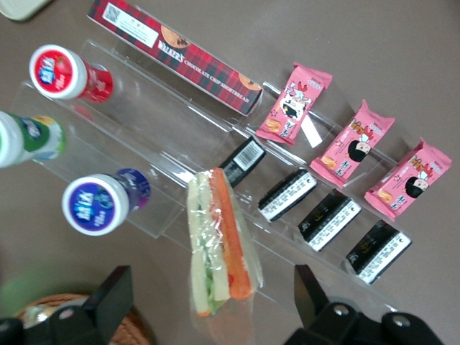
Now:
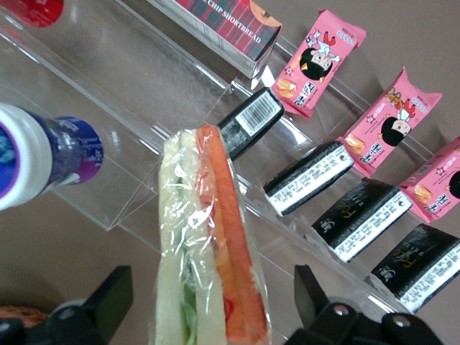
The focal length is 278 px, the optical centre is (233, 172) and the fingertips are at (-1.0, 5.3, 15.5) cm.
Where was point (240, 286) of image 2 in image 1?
[236, 267]
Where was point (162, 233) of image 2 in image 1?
[191, 240]
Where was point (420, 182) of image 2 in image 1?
[383, 187]
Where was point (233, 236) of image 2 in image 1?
[232, 240]
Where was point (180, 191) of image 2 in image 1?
[200, 214]
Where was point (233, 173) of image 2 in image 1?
[233, 197]
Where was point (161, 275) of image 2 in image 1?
[193, 264]
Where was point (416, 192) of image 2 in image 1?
[379, 195]
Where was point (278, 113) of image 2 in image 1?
[262, 154]
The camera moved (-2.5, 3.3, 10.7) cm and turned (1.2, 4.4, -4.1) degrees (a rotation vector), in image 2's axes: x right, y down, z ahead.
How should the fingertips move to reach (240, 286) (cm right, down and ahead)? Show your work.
Same point in image 1: (236, 267)
Lens distortion: small
With the camera's turn undone = (236, 267) rotated by (-1.2, -4.4, 4.1) degrees = (207, 273)
Shift in x = 207 − 240 = -33 px
Pixels from centre = 207 − 233 = -26 px
Depth = (focal length × move right − pixels from centre × move ahead) / shift = (278 × (-2.5) − (-26) × 10.7) / (-33) = (-695 − (-278.2)) / (-33) = -416.8 / (-33) = 12.6 cm
Right of the camera = (x − centre x) × depth / focal length = (240 − 233) × 12.6 / 278 = 0.3 cm
Down from the camera = (y − centre y) × depth / focal length = (286 − 172) × 12.6 / 278 = 5.2 cm
From the fingertips = (right, down, depth) − fingertips = (0.3, 5.2, 12.6) − (-1.0, 5.3, 15.5) = (1.3, -0.1, -2.9) cm
Would the fingertips close on that exact spot? maybe
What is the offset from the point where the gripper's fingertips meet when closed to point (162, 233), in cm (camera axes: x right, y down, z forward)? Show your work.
Same point in image 1: (191, 240)
Lens distortion: small
With the camera's turn undone = (191, 240) rotated by (-1.2, -4.4, 4.1) degrees = (163, 243)
Shift in y = 243 − 233 = 10 px
Pixels from centre = 243 − 172 = 71 px
Depth = (focal length × move down − pixels from centre × move ahead) / shift = (278 × 3.3 − 71 × 10.7) / 10 = (917.4 − 759.7) / 10 = 157.7 / 10 = 15.8 cm
Right of the camera = (x − centre x) × depth / focal length = (162 − 233) × 15.8 / 278 = -4.0 cm
Down from the camera = (y − centre y) × depth / focal length = (233 − 172) × 15.8 / 278 = 3.5 cm
From the fingertips = (right, down, depth) − fingertips = (-4.0, 3.5, 15.8) − (-1.0, 5.3, 15.5) = (-3.0, -1.8, 0.3) cm
Would the fingertips close on that exact spot? no
